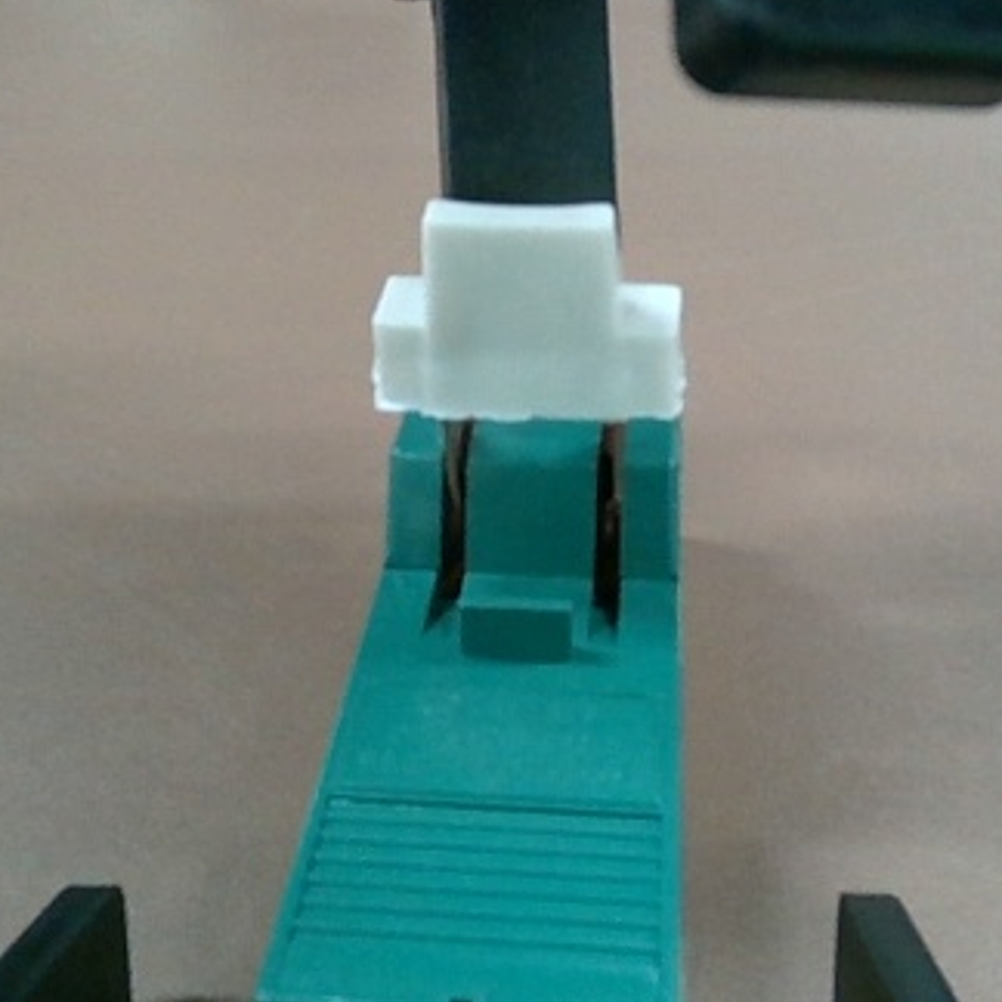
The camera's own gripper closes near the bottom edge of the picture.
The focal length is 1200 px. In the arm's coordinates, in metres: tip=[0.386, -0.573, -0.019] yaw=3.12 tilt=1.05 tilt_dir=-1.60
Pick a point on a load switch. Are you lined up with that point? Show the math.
Load switch: pixel (487, 808)
Going straight down, the gripper lands at: (481, 964)
Error right in the image: about 0.002 m
Error up in the image: about -0.007 m (measured parallel to the ground, though from here the point appears above the landing spot)
Image right, in the arm's axes = (cos(yaw), sin(yaw)) = (cos(3.12), sin(3.12)) = (-1.000, 0.022)
Image up, in the arm's axes = (-sin(yaw), cos(yaw)) = (-0.022, -1.000)
Move = error right * image right + error up * image up = 0.002 * (-1.000, 0.022) + (-0.007) * (-0.022, -1.000) = (-0.002, 0.007) m
Goal = tip + move = (0.386, -0.573) + (-0.002, 0.007) = (0.384, -0.566) m
Length of the move = sqrt((-0.002)^2 + 0.007^2) = 0.007 m
Lined up (within 0.02 m)? 0.007 < 0.02, so yes
